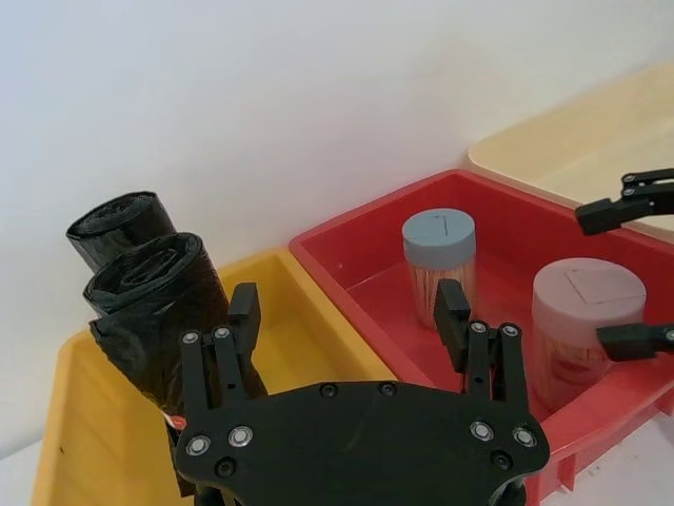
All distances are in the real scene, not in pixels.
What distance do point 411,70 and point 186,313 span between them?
30.4 centimetres

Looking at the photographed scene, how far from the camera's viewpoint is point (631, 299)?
0.193 m

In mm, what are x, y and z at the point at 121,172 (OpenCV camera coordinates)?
(-149, -57, 287)

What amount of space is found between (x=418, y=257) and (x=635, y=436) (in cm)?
16.6

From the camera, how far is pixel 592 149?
50.9cm

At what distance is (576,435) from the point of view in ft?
0.540

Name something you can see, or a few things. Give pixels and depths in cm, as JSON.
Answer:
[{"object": "yellow plastic bin", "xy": [68, 442], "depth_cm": 24.1}, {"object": "black rolled-plastic garbage bag", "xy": [147, 306], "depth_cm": 15.4}]

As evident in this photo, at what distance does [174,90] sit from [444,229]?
0.211 metres

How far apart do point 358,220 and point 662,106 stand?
45.7 cm

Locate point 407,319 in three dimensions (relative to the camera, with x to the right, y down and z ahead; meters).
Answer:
(0.059, 0.054, 0.347)

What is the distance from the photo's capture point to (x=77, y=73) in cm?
25.1

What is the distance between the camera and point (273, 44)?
0.303 meters

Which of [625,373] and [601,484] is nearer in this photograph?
[625,373]

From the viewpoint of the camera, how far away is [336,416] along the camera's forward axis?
0.105 meters

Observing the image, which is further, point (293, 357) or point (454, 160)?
point (454, 160)

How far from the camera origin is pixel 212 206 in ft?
1.067

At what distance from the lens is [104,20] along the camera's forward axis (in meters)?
0.251

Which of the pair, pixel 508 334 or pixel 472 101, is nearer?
pixel 508 334
